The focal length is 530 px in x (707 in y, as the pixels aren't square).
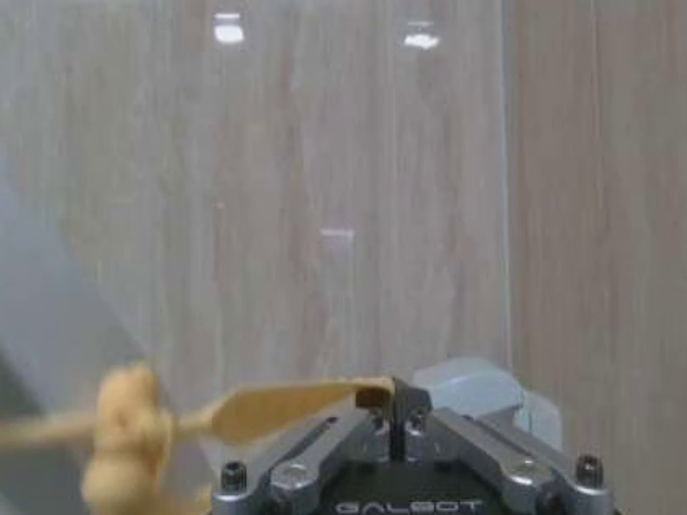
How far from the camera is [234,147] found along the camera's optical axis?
75.9 centimetres

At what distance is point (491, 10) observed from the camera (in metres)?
0.780

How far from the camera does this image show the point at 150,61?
2.487ft

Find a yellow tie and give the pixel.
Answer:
[116, 453]

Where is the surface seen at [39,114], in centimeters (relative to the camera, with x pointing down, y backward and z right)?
(-15.0, -75.0, -42.0)

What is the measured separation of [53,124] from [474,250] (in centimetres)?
61.2

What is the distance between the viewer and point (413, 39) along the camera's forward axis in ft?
2.540

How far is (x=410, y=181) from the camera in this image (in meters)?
0.768

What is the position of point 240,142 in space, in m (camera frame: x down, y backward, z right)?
(-0.125, -0.759, -0.145)

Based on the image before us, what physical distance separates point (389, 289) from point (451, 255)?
0.099m

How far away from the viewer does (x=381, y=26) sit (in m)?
0.774

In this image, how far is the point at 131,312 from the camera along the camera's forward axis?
0.736m

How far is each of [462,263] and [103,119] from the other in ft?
1.751

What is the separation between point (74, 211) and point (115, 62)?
166mm

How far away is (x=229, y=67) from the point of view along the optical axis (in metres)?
0.764
